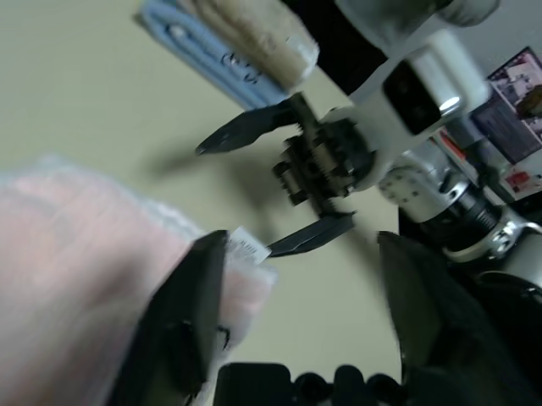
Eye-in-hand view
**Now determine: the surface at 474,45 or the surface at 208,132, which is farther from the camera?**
the surface at 474,45

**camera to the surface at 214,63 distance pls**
~34.5 centimeters

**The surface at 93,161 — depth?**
~21.5 centimeters

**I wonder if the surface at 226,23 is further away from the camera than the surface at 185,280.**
yep

